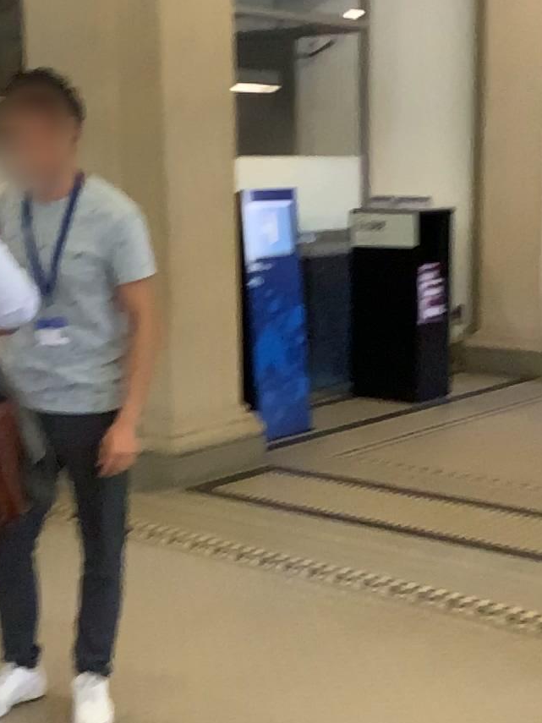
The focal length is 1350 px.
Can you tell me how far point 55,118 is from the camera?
345 centimetres

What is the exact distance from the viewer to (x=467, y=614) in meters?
4.52

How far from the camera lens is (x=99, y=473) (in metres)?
3.60

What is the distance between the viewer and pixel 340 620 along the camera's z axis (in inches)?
178

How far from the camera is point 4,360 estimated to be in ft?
11.0

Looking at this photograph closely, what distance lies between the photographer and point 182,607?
4.69m
